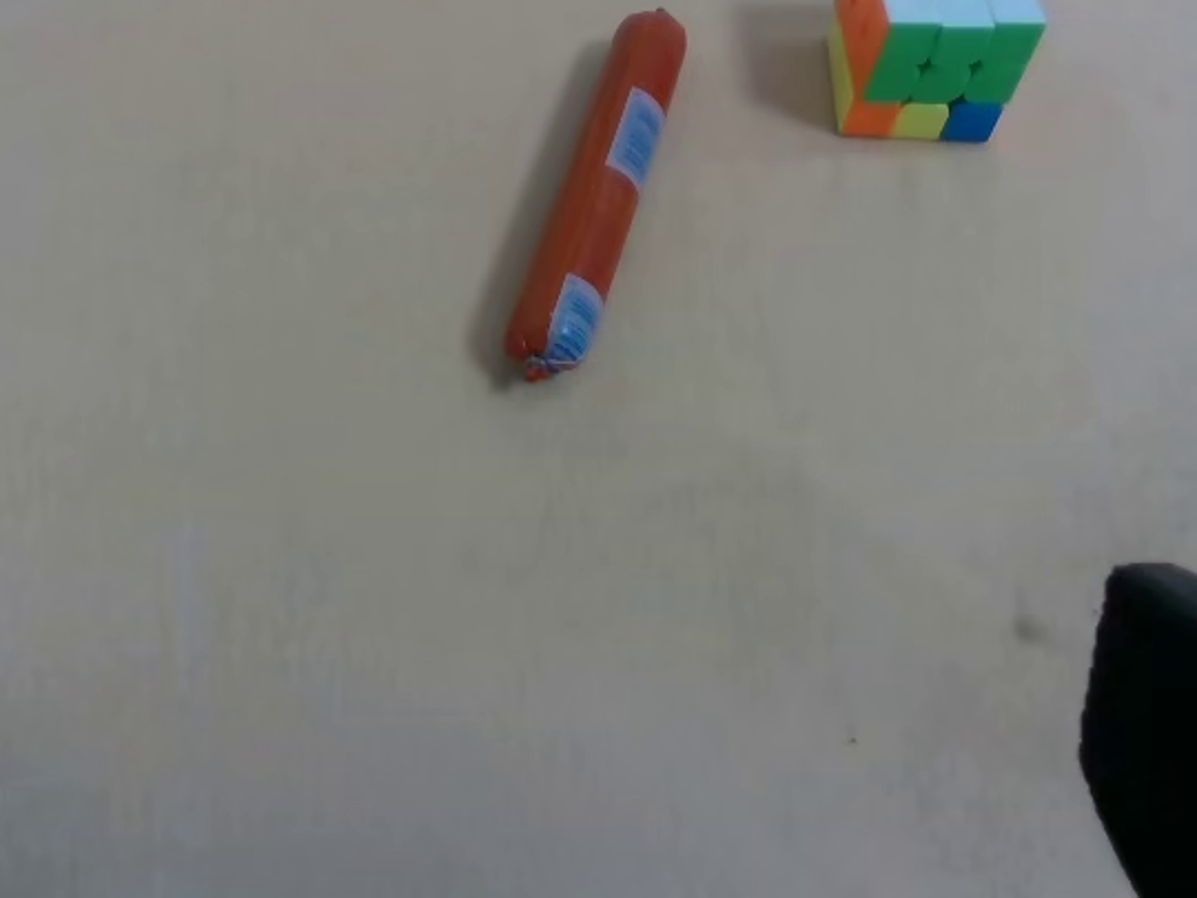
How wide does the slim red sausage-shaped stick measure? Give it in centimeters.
2.5 centimetres
